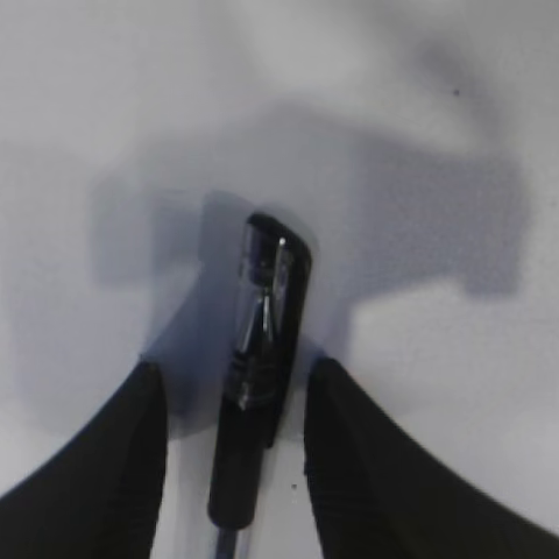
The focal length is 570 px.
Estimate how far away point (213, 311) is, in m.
0.111
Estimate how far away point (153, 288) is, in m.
0.110
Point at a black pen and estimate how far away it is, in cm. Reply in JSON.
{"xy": [264, 316], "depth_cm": 10.6}
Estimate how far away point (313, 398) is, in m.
0.106
